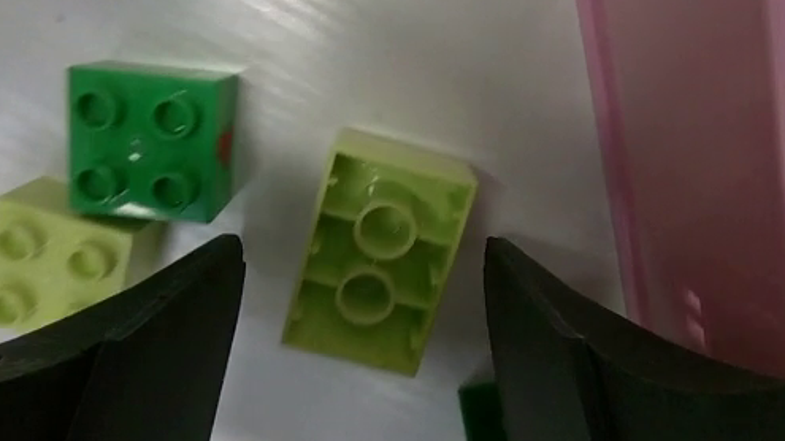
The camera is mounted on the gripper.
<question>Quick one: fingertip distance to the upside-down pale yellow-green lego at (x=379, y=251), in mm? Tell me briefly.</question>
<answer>The gap is 17 mm.</answer>
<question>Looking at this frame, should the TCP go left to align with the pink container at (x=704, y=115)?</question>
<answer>No</answer>
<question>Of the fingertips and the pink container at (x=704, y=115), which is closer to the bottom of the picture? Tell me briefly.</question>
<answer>The fingertips are nearer the bottom of the picture than the pink container at (x=704, y=115).</answer>
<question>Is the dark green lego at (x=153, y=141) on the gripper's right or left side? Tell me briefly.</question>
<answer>The dark green lego at (x=153, y=141)? left.</answer>
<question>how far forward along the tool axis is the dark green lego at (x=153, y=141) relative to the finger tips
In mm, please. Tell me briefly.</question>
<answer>7 mm more.</answer>
